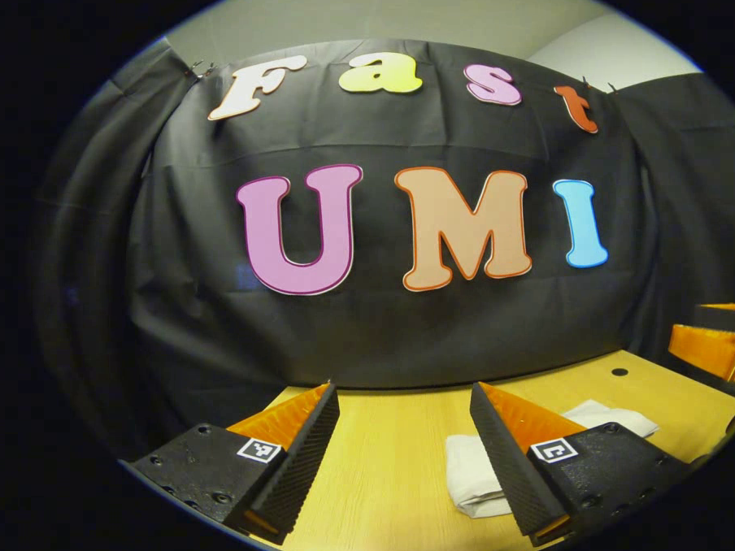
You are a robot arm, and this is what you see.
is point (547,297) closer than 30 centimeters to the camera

No

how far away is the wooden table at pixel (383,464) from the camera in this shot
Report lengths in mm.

325 millimeters.

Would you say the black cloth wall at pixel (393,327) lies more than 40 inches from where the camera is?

No

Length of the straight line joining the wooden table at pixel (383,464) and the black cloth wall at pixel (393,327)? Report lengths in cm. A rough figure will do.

About 38 centimeters, straight-line.

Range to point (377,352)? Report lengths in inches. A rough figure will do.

It's 25 inches away.

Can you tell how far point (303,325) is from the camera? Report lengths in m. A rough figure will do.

Roughly 0.64 meters from the viewpoint.

